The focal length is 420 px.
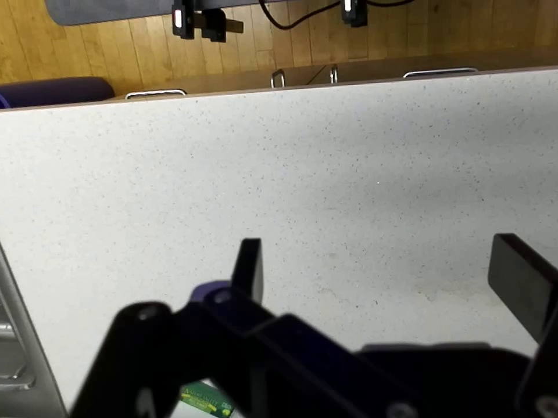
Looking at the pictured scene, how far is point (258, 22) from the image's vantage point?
1.306 m

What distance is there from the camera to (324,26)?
4.186ft

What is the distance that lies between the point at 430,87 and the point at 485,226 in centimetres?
19.6

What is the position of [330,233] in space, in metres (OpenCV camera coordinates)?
(0.072, 0.033, 0.587)

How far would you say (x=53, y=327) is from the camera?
2.483 feet

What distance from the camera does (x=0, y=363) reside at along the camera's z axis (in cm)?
87.8

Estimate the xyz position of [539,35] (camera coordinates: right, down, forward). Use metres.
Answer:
(0.747, -0.497, 1.181)

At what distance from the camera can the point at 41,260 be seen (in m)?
0.701

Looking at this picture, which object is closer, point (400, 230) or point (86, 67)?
point (400, 230)

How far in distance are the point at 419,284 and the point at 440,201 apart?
12.9 cm

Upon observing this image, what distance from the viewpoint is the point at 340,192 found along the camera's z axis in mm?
562

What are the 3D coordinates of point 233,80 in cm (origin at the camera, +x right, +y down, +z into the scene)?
(-14.3, -40.8, 134.4)

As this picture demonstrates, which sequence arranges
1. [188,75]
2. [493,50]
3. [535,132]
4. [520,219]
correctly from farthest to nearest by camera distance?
[188,75], [493,50], [520,219], [535,132]

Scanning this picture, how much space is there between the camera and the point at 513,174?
0.511 m

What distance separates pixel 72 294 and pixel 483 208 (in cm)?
64.5

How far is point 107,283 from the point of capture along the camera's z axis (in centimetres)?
69.6

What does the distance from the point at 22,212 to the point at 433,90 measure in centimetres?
61.7

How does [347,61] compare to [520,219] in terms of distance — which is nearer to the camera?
[520,219]

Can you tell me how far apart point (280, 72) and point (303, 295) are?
2.840 feet

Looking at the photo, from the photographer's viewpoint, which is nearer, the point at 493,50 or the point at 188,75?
the point at 493,50

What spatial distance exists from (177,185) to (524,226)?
466mm

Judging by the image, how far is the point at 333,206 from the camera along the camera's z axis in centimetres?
57.1

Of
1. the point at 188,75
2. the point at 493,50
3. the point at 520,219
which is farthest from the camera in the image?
the point at 188,75
